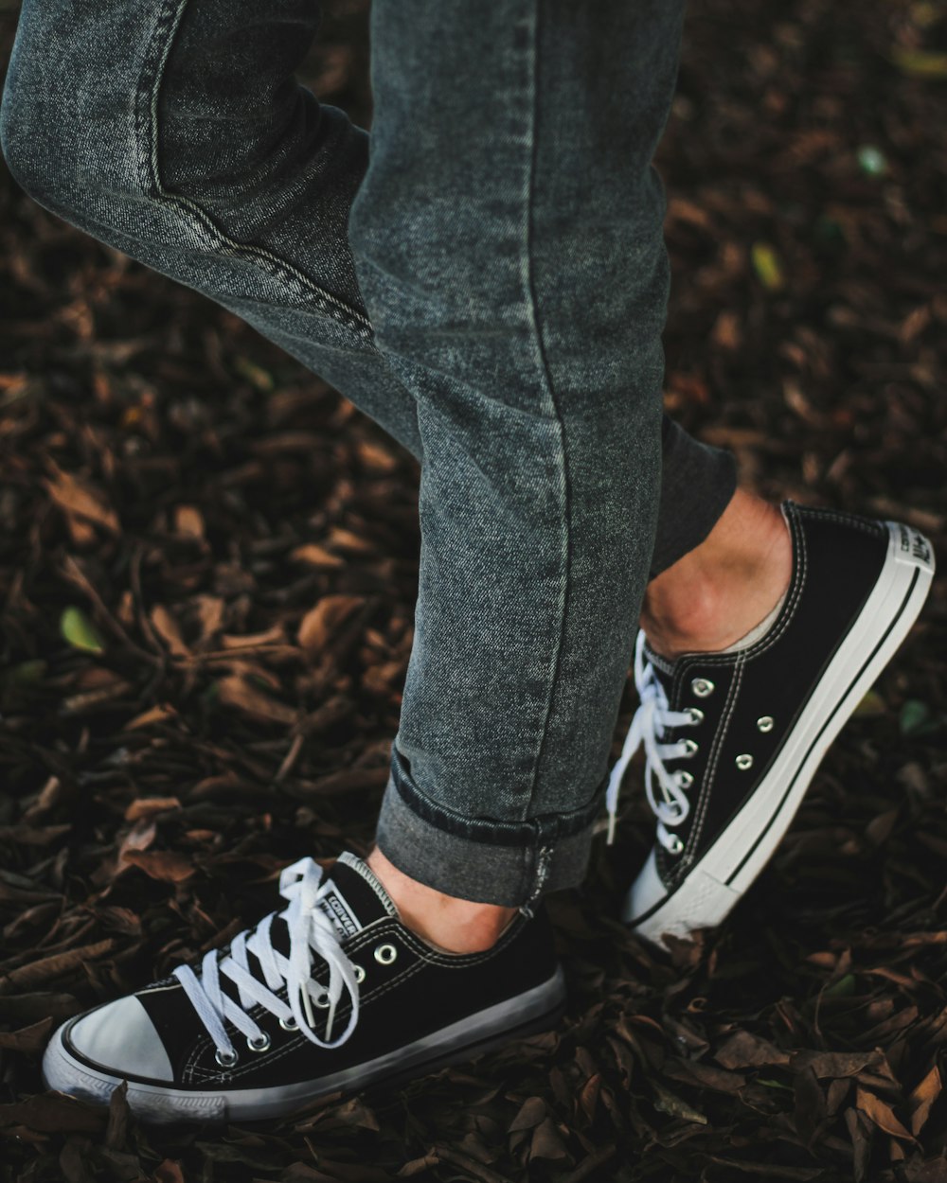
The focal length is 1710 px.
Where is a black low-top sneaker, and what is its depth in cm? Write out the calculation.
Pixel: (309, 1009)
Endpoints: (43, 1066), (554, 956)
Apparent size = √((554 - 43)² + (1066 - 956)²) = 523 px
Physical size ≈ 27.3 cm
Depth = focal length × physical size / apparent size = 1710 × 27.3 / 523 = 89.3 cm
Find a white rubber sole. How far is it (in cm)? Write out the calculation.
Pixel: (306, 1092)
Endpoints: (46, 1085), (554, 1025)
Apparent size = √((554 - 46)² + (1085 - 1025)²) = 512 px
Physical size ≈ 27.0 cm
Depth = focal length × physical size / apparent size = 1710 × 27.0 / 512 = 90.2 cm
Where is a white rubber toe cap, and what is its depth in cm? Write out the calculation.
Pixel: (122, 1041)
Endpoints: (80, 1018), (173, 1072)
Apparent size = √((173 - 80)² + (1072 - 1018)²) = 108 px
Physical size ≈ 5.5 cm
Depth = focal length × physical size / apparent size = 1710 × 5.5 / 108 = 87.1 cm
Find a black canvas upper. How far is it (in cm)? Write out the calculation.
Pixel: (384, 994)
Endpoints: (71, 1054), (550, 937)
Apparent size = √((550 - 71)² + (1054 - 937)²) = 493 px
Physical size ≈ 25.9 cm
Depth = focal length × physical size / apparent size = 1710 × 25.9 / 493 = 89.8 cm
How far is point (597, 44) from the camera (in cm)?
67.3
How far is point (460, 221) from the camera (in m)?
0.697
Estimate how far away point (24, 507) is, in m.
1.267
